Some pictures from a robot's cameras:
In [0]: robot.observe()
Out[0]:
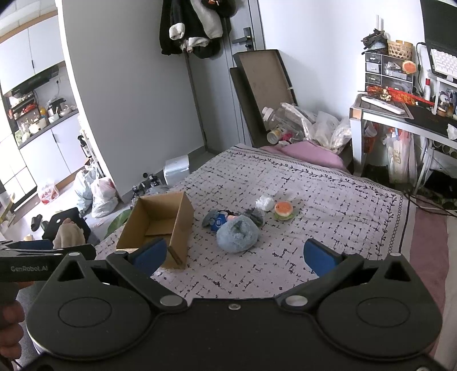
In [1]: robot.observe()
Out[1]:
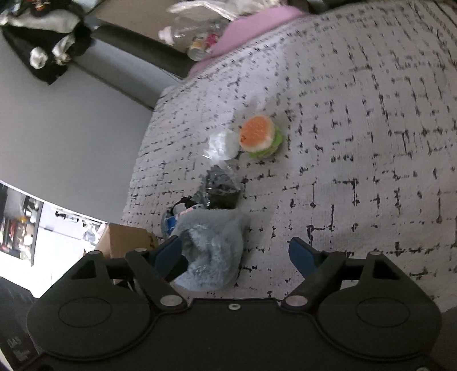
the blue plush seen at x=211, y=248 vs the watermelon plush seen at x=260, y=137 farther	the watermelon plush
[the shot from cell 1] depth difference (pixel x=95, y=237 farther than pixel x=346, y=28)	102.4 cm
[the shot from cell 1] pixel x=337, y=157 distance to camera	18.9 cm
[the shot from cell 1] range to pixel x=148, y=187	45.0 cm
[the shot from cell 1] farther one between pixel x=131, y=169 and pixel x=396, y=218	pixel x=131, y=169
